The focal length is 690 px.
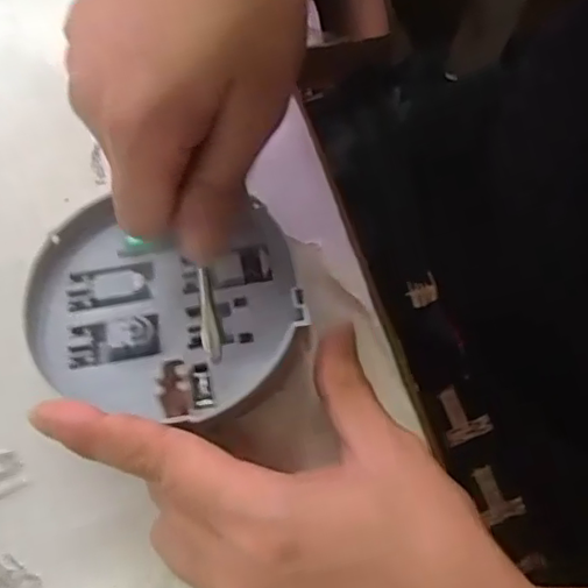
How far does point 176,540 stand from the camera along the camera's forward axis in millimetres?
236

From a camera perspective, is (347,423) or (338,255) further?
(338,255)

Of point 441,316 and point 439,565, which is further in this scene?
point 441,316

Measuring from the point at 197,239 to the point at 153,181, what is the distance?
2.6cm

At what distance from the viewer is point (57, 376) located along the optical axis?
264 mm

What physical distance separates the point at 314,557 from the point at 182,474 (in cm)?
4.9

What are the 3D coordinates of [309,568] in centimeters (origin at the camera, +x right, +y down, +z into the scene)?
(0.5, 8.2, 20.6)

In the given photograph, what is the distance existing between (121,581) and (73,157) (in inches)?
7.04

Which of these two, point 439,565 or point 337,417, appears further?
point 337,417

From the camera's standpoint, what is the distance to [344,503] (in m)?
0.215

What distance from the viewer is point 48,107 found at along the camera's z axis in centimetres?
31.6

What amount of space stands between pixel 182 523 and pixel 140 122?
129 mm

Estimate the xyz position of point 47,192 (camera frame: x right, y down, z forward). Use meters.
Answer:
(-0.108, -0.045, 0.305)

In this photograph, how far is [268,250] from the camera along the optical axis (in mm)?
283

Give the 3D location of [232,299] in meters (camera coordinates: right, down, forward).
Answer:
(-0.024, 0.002, 0.275)

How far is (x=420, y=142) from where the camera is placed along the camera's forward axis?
1.597ft

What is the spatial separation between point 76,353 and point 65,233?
50mm

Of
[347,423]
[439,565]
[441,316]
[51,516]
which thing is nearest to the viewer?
[439,565]

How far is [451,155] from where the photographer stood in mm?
466

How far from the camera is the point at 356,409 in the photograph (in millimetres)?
250

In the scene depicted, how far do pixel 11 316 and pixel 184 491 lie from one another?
0.121 m

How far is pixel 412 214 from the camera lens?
1.535 feet

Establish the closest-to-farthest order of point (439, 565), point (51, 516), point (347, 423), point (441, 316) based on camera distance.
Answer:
point (439, 565)
point (347, 423)
point (51, 516)
point (441, 316)
